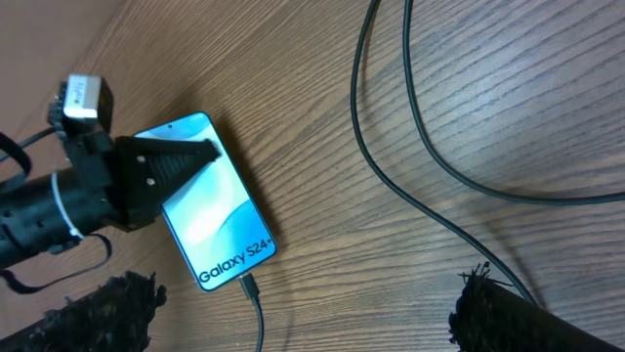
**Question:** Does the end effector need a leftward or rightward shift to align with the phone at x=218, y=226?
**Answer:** left

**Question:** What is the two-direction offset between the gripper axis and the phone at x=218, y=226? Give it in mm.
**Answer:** left 84mm; down 92mm

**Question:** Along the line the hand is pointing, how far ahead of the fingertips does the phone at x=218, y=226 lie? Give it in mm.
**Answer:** 171mm

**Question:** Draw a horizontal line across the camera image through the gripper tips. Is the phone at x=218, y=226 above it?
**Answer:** yes

